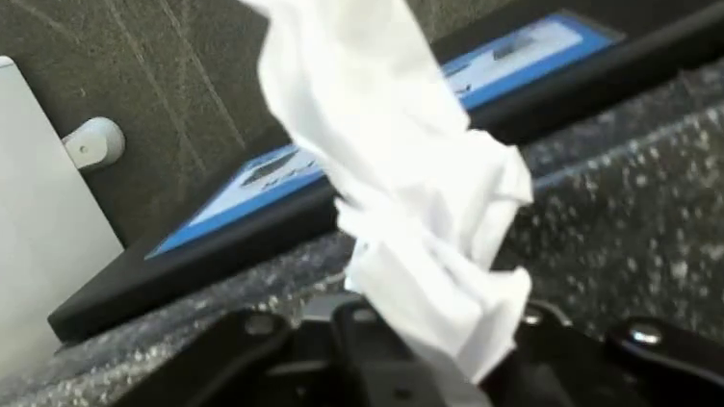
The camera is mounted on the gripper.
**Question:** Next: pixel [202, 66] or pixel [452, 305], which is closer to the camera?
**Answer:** Pixel [452, 305]

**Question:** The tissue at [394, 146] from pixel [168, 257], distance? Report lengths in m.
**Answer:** 0.306 m

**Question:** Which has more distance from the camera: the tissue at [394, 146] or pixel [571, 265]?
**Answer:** Pixel [571, 265]

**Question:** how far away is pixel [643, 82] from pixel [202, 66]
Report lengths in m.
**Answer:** 0.822 m

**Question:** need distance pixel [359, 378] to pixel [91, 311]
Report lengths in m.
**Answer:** 0.352 m

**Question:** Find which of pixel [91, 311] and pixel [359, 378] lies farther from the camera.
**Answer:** Pixel [91, 311]

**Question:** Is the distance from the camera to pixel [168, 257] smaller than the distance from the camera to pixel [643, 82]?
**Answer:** No

